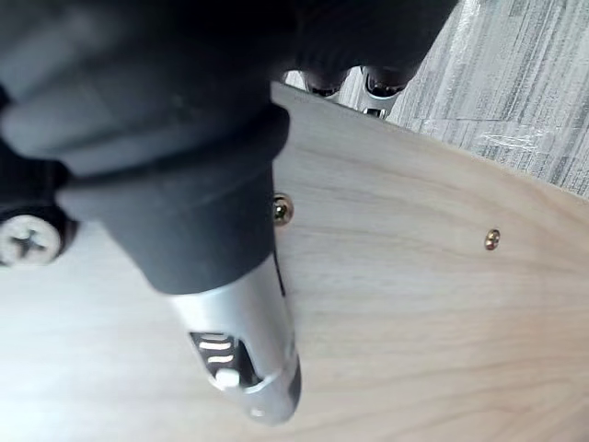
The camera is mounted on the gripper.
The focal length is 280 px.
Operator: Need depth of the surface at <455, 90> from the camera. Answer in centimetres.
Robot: 77.9
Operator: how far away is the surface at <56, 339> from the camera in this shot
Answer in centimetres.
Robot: 7.1
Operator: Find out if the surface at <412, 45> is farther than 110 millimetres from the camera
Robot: no
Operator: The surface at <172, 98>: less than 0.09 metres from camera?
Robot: yes
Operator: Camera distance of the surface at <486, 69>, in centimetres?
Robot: 71.2
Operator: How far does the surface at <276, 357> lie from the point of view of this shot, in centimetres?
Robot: 7.8
